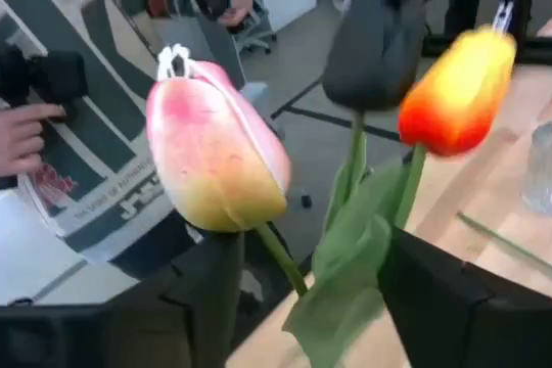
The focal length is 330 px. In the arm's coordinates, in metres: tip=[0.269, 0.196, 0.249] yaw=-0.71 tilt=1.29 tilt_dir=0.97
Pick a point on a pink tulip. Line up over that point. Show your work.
Pink tulip: at (218, 153)
Spot straight below the gripper: (315, 237)
Offset right in the image ≈ -0.014 m
Offset up in the image ≈ -0.003 m
Image right, in the arm's axes = (cos(yaw), sin(yaw)) = (cos(-0.71), sin(-0.71)) = (0.758, -0.652)
Image up, in the arm's axes = (-sin(yaw), cos(yaw)) = (0.652, 0.758)
Move = offset right · image right + offset up · image up = -0.014 · (0.758, -0.652) + (-0.003) · (0.652, 0.758) = (-0.013, 0.007) m
Goal = tip + move = (0.269, 0.196) + (-0.013, 0.007) = (0.256, 0.203) m
Distance to move = √((-0.013)² + 0.007²) = 0.015 m
Already lined up (within 0.02 m)? 0.015 < 0.02, so yes
